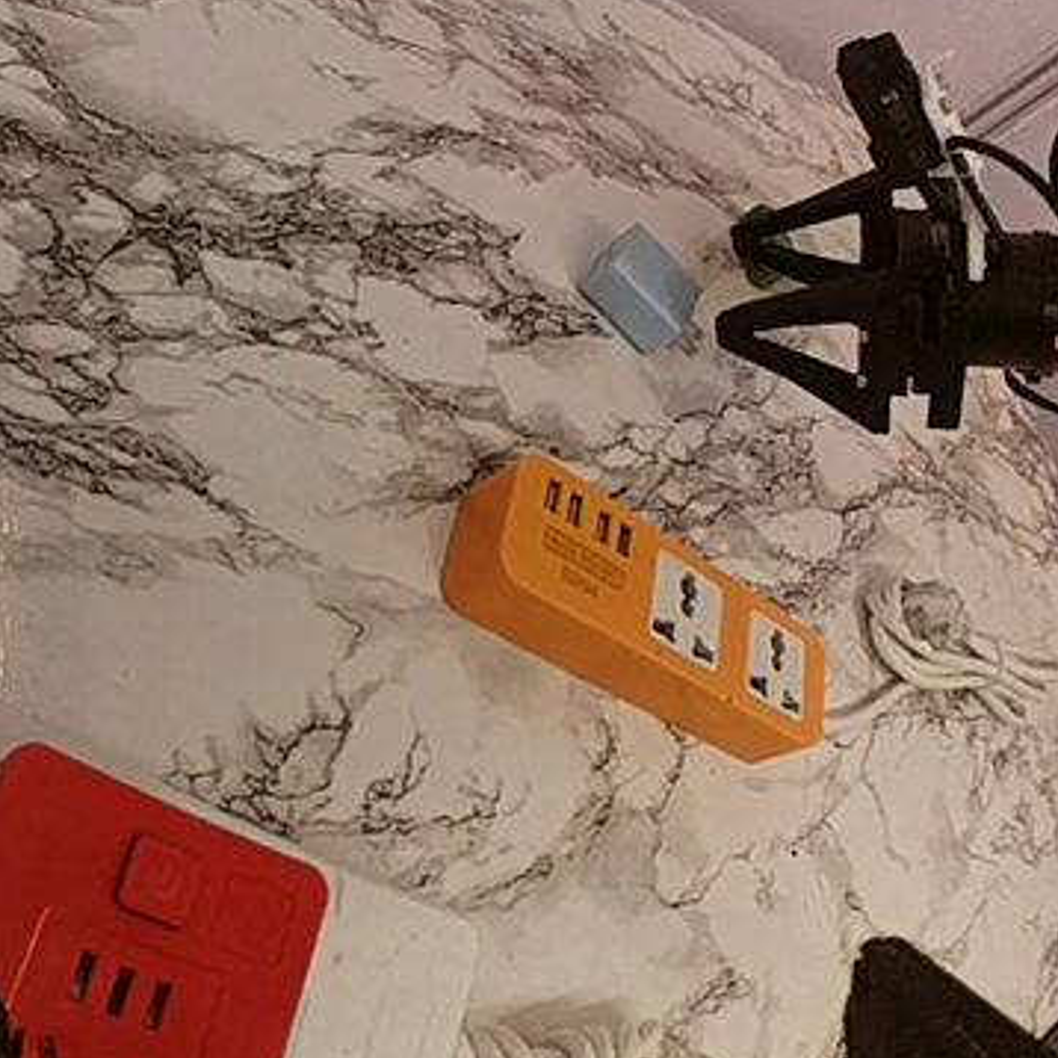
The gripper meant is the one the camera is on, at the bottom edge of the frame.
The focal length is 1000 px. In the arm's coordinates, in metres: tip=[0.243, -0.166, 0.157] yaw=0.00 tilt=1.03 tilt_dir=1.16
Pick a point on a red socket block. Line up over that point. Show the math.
Red socket block: pixel (146, 938)
Spot straight below the gripper: (201, 996)
Offset right in the image ≈ -0.010 m
Offset up in the image ≈ 0.009 m
Image right, in the arm's axes = (cos(yaw), sin(yaw)) = (cos(0.00), sin(0.00)) = (1.000, 0.000)
Image up, in the arm's axes = (-sin(yaw), cos(yaw)) = (0.000, 1.000)
Move = offset right * image right + offset up * image up = -0.010 * (1.000, 0.000) + 0.009 * (0.000, 1.000) = (-0.010, 0.009) m
New position = tip + move = (0.243, -0.166) + (-0.010, 0.009) = (0.233, -0.157) m
Distance to move = sqrt((-0.010)^2 + 0.009^2) = 0.013 m
Lined up before the move (within 0.02 m)? 0.013 < 0.02, so yes
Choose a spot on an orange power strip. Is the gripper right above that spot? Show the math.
Orange power strip: pixel (554, 565)
Spot straight below the gripper: (201, 996)
Offset right in the image ≈ 0.128 m
Offset up in the image ≈ 0.124 m
Image right, in the arm's axes = (cos(yaw), sin(yaw)) = (cos(0.00), sin(0.00)) = (1.000, 0.000)
Image up, in the arm's axes = (-sin(yaw), cos(yaw)) = (0.000, 1.000)
Move = offset right * image right + offset up * image up = 0.128 * (1.000, 0.000) + 0.124 * (0.000, 1.000) = (0.128, 0.124) m
New position = tip + move = (0.243, -0.166) + (0.128, 0.124) = (0.371, -0.042) m
Distance to move = sqrt(0.128^2 + 0.124^2) = 0.178 m
Lined up (within 0.02 m)? 0.178 >= 0.02, so no
